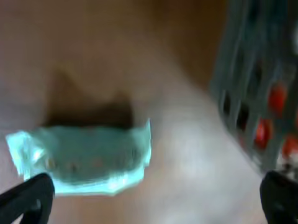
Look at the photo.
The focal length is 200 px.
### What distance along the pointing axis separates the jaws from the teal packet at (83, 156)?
2.6 in.

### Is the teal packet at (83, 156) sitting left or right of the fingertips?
Left.

